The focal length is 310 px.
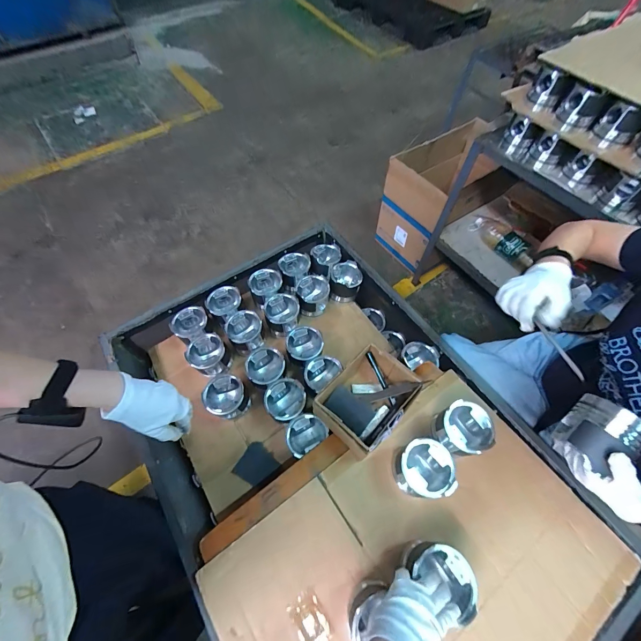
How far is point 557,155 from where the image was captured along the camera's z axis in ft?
2.949

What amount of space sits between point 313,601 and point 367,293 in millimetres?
956

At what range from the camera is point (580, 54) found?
2.574 feet

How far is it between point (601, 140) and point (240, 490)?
1.270 m

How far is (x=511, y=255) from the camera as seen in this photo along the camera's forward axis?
4.252 feet

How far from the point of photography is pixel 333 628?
52.9 cm

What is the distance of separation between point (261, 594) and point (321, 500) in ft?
0.594

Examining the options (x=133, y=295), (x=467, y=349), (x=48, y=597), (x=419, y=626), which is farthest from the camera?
(x=133, y=295)

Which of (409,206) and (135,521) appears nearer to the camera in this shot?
(135,521)

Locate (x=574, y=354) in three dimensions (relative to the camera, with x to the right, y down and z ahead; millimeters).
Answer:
(652, 87, 791)

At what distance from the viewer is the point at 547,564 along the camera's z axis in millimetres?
584

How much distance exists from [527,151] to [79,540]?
1.343m

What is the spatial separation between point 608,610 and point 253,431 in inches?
29.92

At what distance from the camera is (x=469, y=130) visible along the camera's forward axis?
4.872 feet

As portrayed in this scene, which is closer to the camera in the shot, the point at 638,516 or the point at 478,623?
the point at 638,516

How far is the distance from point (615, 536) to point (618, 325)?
1.388ft

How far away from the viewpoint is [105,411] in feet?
1.376

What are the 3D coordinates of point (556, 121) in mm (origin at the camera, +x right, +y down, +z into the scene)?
(651, -548, 849)

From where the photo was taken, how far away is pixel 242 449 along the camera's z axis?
0.777 metres

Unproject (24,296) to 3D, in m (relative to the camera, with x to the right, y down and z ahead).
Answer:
(-1.606, -0.129, 1.668)

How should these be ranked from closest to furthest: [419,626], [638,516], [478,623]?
[419,626]
[638,516]
[478,623]

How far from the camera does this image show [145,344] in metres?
0.888

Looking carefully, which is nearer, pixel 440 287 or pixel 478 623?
pixel 478 623
